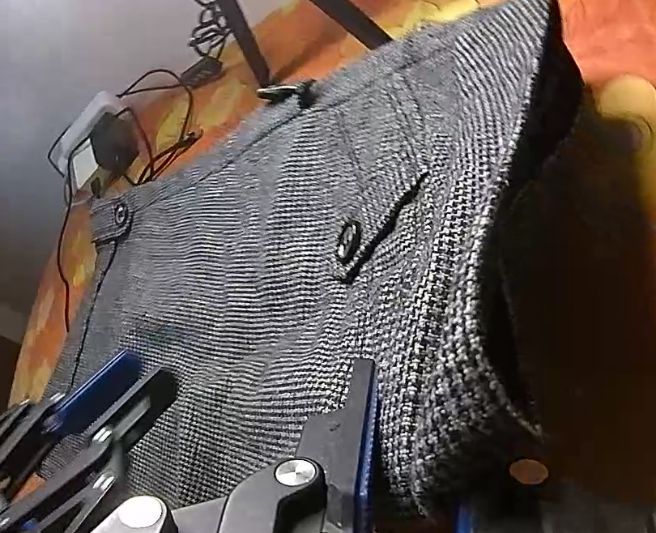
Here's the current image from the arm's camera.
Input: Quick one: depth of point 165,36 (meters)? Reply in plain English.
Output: The distance from the camera to point 165,36 is 0.508 m.
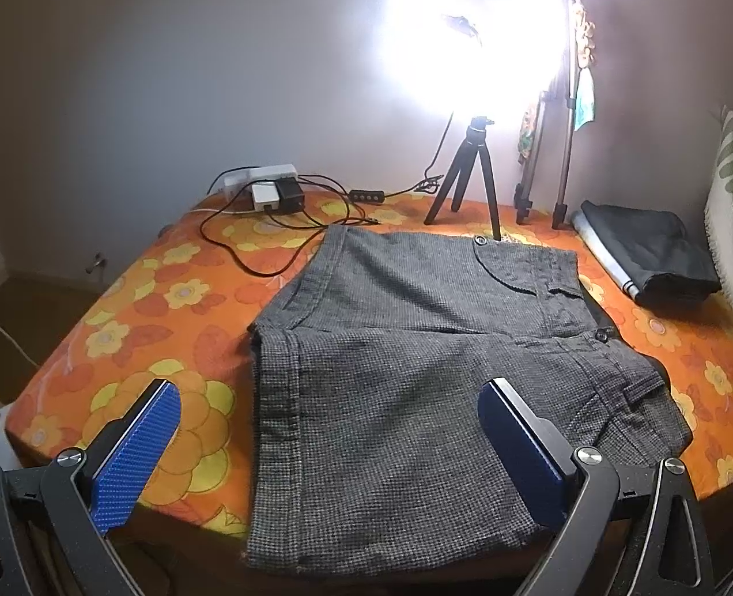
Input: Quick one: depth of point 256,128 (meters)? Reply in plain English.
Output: The distance from the camera to point 256,128 is 0.609 m.
